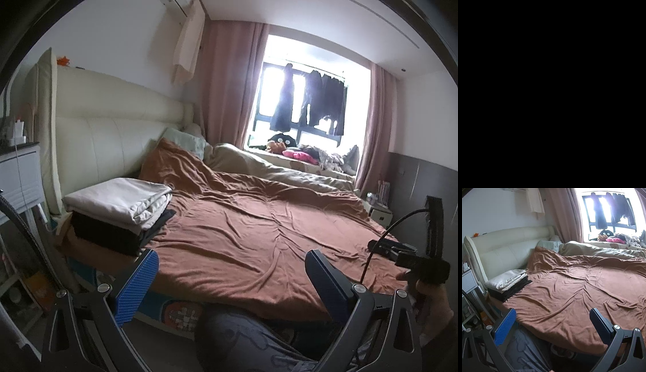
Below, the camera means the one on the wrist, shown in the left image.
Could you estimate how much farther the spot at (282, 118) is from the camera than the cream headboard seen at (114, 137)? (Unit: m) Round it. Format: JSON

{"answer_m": 1.20}

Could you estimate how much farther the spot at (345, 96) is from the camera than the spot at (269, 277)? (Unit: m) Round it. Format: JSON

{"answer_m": 1.34}

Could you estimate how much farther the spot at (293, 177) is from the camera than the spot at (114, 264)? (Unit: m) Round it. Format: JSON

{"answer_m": 1.02}

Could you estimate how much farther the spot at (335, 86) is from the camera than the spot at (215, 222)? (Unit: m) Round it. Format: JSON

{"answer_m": 1.02}

